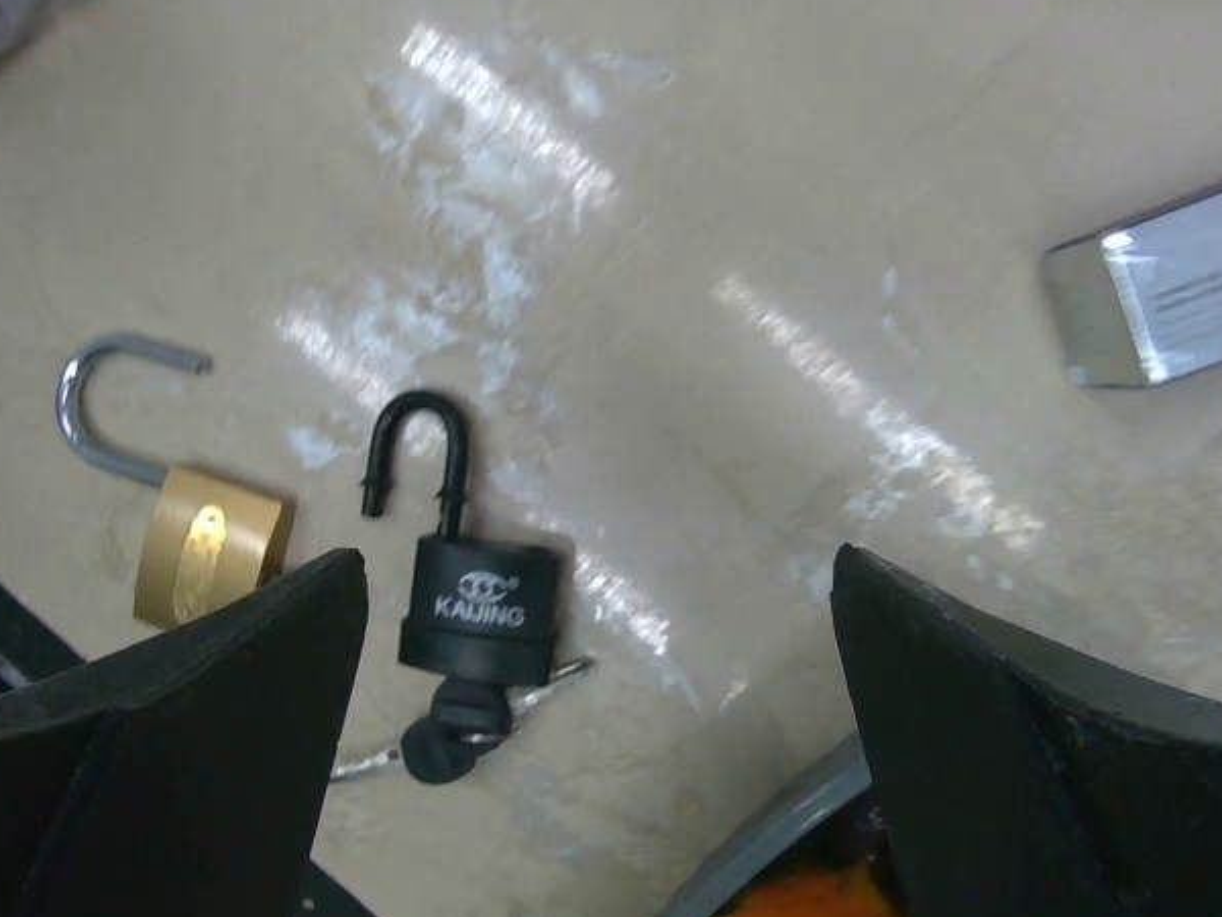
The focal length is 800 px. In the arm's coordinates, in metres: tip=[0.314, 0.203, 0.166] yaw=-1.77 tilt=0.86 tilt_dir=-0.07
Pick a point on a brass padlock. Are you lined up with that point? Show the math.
Brass padlock: pixel (214, 538)
Where the gripper would land if lowered straight down: (659, 505)
Offset right in the image ≈ -0.171 m
Offset up in the image ≈ -0.014 m
Image right, in the arm's axes = (cos(yaw), sin(yaw)) = (cos(-1.77), sin(-1.77)) = (-0.198, -0.980)
Image up, in the arm's axes = (-sin(yaw), cos(yaw)) = (0.980, -0.198)
Move = offset right × image right + offset up × image up = -0.171 × (-0.198, -0.980) + (-0.014) × (0.980, -0.198) = (0.020, 0.170) m
New position = tip + move = (0.314, 0.203) + (0.020, 0.170) = (0.334, 0.373) m
Distance to move = √(0.020² + 0.170²) = 0.171 m
Lined up (within 0.02 m)? 0.171 ≥ 0.02, so no
